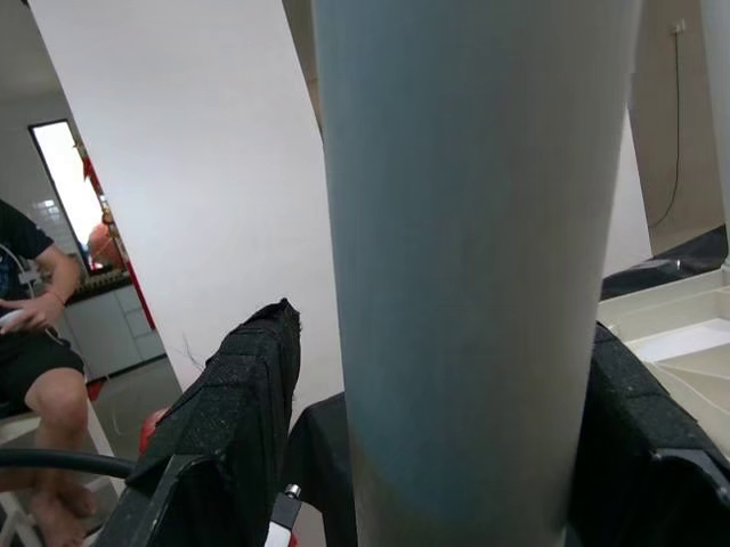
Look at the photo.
(1) What's the depth to the leg seen at column 469, row 286 (mm)? Answer in JSON.
Solution: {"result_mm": 54}
(2) Depth reading at pixel column 384, row 481 (mm)? Answer in JSON.
Solution: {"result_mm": 71}
(3) Distance of pixel column 249, row 511 from the lens (mm)? Answer in JSON.
Solution: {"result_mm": 66}
